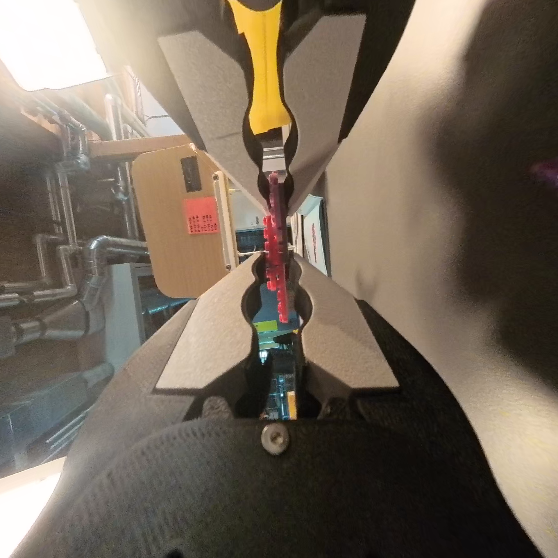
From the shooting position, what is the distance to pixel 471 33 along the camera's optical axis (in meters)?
0.077

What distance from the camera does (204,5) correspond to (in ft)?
0.220

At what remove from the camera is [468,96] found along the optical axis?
0.080 metres

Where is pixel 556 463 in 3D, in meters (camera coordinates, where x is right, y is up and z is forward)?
(0.077, -0.051, 0.065)

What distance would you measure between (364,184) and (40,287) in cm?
324.0

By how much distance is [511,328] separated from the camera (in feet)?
0.242

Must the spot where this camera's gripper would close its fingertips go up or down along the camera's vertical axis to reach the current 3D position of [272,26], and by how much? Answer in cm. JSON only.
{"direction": "up", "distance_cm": 29.6}

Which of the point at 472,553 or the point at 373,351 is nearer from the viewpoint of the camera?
the point at 472,553

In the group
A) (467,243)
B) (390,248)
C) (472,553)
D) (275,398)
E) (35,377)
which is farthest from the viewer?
(275,398)

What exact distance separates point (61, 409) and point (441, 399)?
3.074m

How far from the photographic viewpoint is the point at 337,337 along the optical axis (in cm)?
7.9

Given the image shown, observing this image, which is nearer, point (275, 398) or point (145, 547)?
point (145, 547)

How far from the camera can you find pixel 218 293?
0.323 feet

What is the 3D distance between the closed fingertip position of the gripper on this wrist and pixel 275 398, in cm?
502.4

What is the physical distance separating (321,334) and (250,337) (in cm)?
2.4

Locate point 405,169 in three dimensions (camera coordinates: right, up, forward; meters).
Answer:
(0.065, 0.056, 0.120)

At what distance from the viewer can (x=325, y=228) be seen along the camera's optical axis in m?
0.292

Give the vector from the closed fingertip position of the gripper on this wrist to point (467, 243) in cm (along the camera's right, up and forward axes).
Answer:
(7.0, -0.2, -6.5)

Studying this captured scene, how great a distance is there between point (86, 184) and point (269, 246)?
4.011 meters

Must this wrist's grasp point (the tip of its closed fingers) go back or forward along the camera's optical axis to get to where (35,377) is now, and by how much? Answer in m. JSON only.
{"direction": "forward", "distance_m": 2.201}

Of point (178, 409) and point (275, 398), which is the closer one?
point (178, 409)

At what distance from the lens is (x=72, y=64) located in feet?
2.106

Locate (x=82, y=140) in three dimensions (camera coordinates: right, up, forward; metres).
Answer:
(-2.118, 1.494, 2.525)

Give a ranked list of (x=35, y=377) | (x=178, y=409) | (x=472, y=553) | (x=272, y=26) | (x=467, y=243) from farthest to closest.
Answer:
(x=35, y=377) → (x=272, y=26) → (x=467, y=243) → (x=178, y=409) → (x=472, y=553)

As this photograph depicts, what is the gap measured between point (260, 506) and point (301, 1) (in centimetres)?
13.1

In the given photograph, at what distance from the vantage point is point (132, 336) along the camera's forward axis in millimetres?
2854

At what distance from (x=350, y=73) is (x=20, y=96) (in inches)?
136.33
